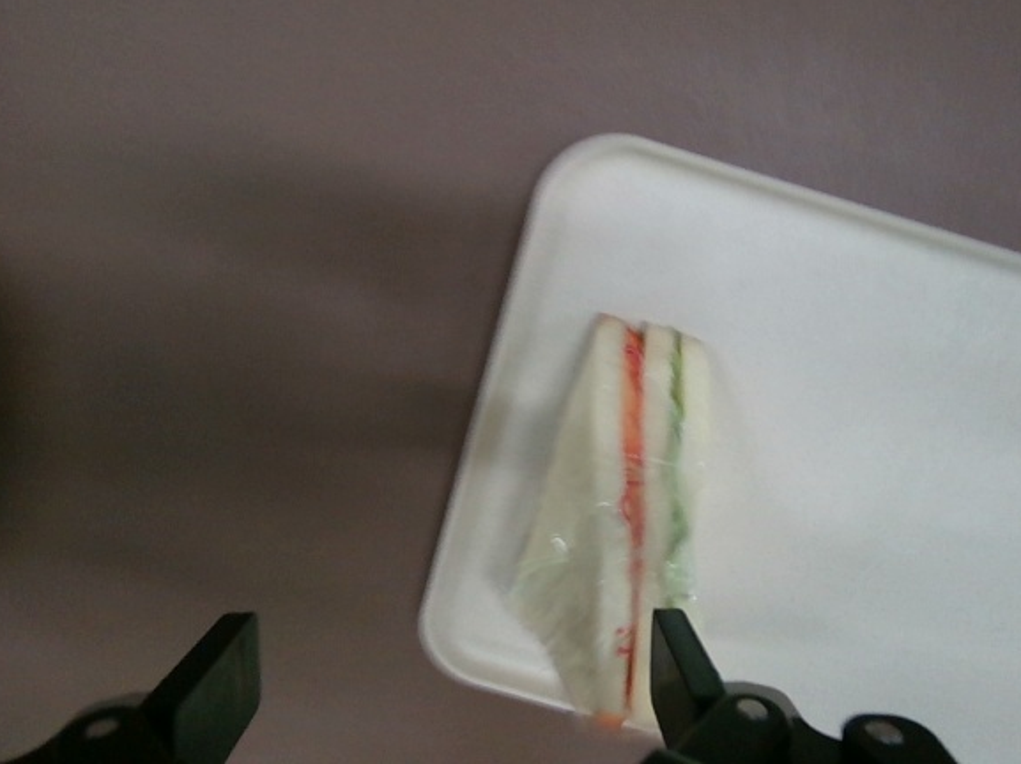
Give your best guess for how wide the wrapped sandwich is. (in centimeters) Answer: 7 centimetres
